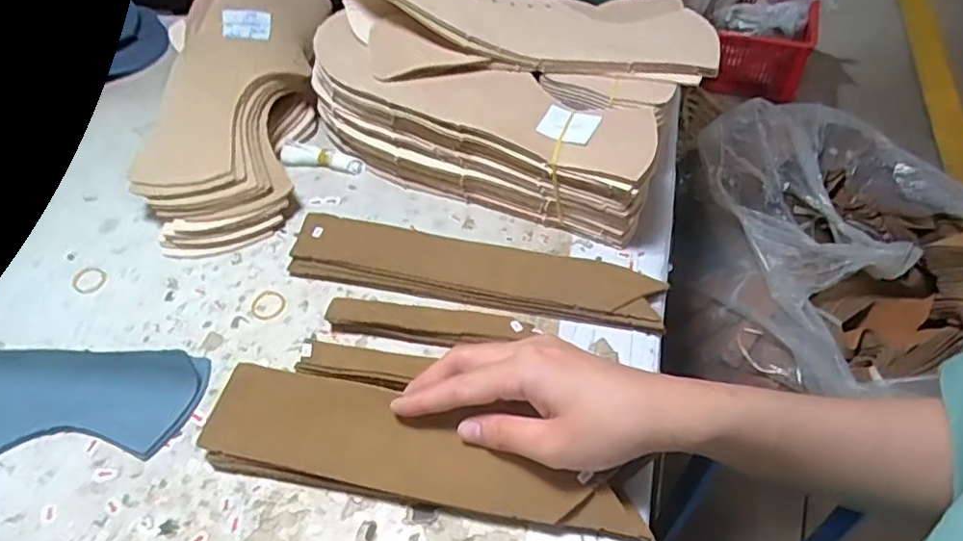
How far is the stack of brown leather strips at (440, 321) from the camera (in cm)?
39.8
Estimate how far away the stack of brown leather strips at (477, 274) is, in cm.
42.0
